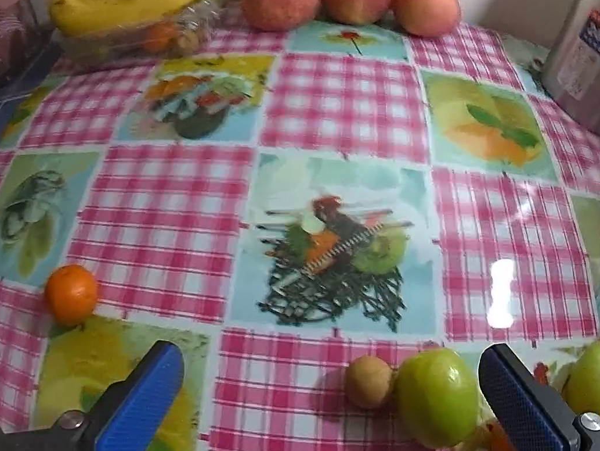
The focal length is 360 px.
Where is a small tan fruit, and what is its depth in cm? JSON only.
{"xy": [368, 376], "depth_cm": 15.7}
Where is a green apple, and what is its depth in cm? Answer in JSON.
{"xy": [436, 387], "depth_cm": 14.2}
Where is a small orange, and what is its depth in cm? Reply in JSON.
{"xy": [68, 287], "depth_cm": 15.8}
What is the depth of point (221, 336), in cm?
18.1
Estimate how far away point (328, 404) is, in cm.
16.9
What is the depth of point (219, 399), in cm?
16.6
